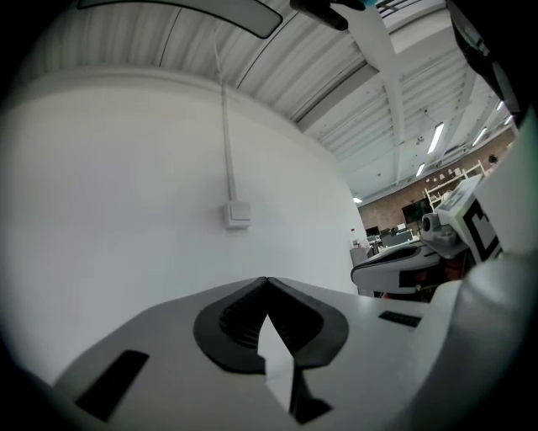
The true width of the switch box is 8.2 centimetres.
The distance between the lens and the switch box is 38.3 centimetres.
